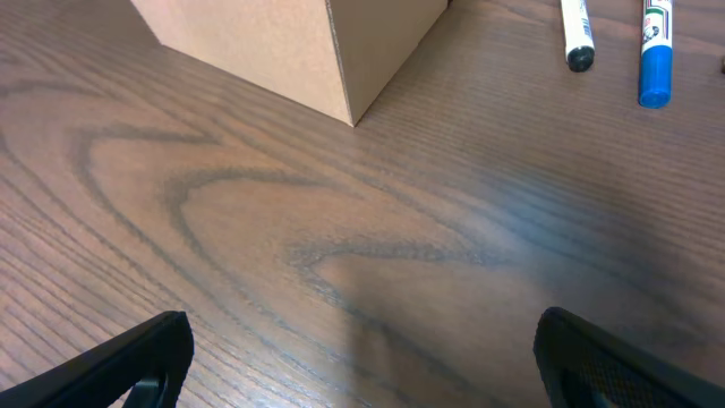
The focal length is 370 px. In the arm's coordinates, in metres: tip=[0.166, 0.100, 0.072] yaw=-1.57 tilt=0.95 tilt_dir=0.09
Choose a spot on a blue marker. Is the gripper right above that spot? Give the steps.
Blue marker: pixel (655, 69)
Where the gripper would land: (381, 369)
Offset right in the image ~ 0.167 m
Offset up in the image ~ 0.161 m
Image right, in the arm's axes = (cos(yaw), sin(yaw)) = (cos(-1.57), sin(-1.57)) = (0.001, -1.000)
Image up, in the arm's axes = (-sin(yaw), cos(yaw)) = (1.000, 0.001)
Move = offset right * image right + offset up * image up = 0.167 * (0.001, -1.000) + 0.161 * (1.000, 0.001) = (0.161, -0.167) m
Goal = tip + move = (0.166, 0.100) + (0.161, -0.167) = (0.327, -0.067) m
Length of the move = sqrt(0.161**2 + (-0.167)**2) = 0.232 m
Lined up (within 0.02 m)? 0.232 >= 0.02, so no
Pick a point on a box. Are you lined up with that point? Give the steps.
Box: pixel (321, 50)
Where the gripper would land: (381, 369)
Offset right in the image ~ -0.024 m
Offset up in the image ~ 0.143 m
Image right, in the arm's axes = (cos(yaw), sin(yaw)) = (cos(-1.57), sin(-1.57)) = (0.001, -1.000)
Image up, in the arm's axes = (-sin(yaw), cos(yaw)) = (1.000, 0.001)
Move = offset right * image right + offset up * image up = -0.024 * (0.001, -1.000) + 0.143 * (1.000, 0.001) = (0.143, 0.024) m
Goal = tip + move = (0.166, 0.100) + (0.143, 0.024) = (0.309, 0.124) m
Length of the move = sqrt(0.143**2 + 0.024**2) = 0.145 m
Lined up (within 0.02 m)? 0.145 >= 0.02, so no
